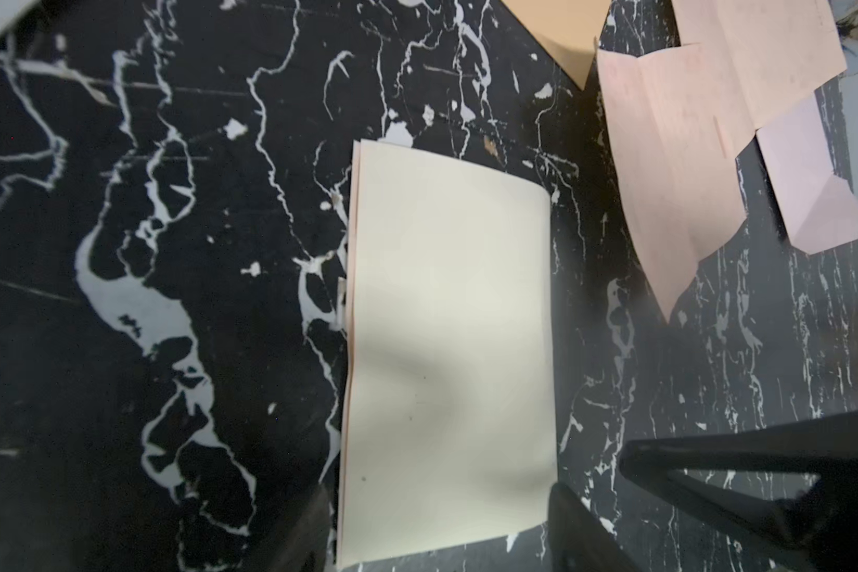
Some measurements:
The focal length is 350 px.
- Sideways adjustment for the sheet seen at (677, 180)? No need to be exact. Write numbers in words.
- Right: seventeen centimetres.
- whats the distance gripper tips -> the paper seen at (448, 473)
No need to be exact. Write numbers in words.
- Four centimetres.
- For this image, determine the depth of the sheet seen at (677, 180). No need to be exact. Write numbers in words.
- Twenty-five centimetres.
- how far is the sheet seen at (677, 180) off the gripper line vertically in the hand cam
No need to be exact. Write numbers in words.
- Up: five centimetres.
